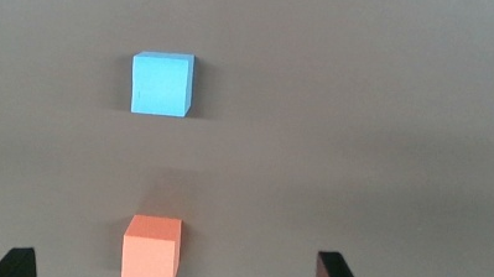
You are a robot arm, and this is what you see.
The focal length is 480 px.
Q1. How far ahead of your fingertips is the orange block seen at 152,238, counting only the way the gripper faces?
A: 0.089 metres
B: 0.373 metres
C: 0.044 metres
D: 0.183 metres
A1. B

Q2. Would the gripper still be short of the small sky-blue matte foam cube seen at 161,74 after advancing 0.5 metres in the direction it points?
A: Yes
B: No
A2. B

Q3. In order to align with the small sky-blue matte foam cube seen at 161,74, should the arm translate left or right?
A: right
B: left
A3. B

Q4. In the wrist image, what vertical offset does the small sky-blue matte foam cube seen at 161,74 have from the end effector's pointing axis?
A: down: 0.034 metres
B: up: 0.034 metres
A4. B

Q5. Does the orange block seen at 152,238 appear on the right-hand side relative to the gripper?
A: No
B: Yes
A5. A

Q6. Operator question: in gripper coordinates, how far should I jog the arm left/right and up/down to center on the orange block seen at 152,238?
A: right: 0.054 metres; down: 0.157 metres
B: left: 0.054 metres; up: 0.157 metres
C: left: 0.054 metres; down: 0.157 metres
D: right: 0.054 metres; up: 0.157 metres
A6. C

